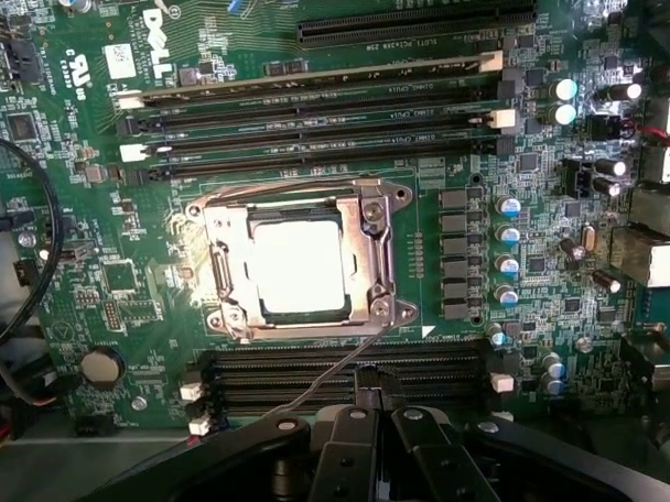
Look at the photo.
How far back from the lens is the motherboard at pixel (121, 236)? -> 8.2 inches
For this photo, is pixel (560, 17) or pixel (563, 274) closer to the camera? -> Pixel (560, 17)
From the camera's point of view, is the cpu at pixel (301, 266) or pixel (511, 85) farther away? -> The cpu at pixel (301, 266)
How far off is pixel (469, 47) from whoever took this picture? -> 6.7 inches
Give me the range from the camera to pixel (281, 324). -> 8.2 inches
Is pixel (280, 128) less than 5 inches from the camera? Reply YES or NO. -> NO
What depth would a depth sensor at the camera report for pixel (549, 52)? -> 6.6 inches
